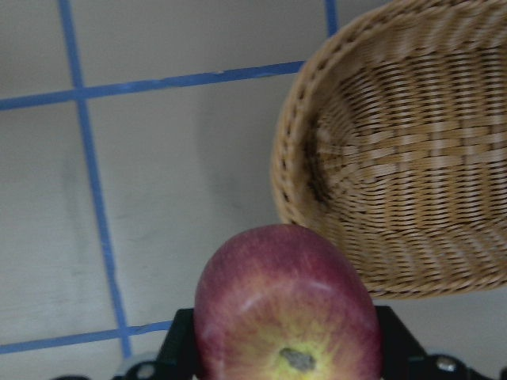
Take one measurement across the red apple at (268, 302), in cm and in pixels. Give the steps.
Physical size: about 6.7 cm
Endpoints: (195, 302), (371, 302)
Apparent size = 371 - 195 = 176 px
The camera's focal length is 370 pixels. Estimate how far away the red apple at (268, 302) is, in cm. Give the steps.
Depth = focal length * physical size / apparent size = 370 * 6.7 / 176 = 14.1 cm
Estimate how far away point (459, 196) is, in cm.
36.4
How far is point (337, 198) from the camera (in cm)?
35.4
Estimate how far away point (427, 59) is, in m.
0.340
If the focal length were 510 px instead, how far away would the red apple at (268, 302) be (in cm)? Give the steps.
Depth = focal length * physical size / apparent size = 510 * 6.7 / 176 = 19.4 cm
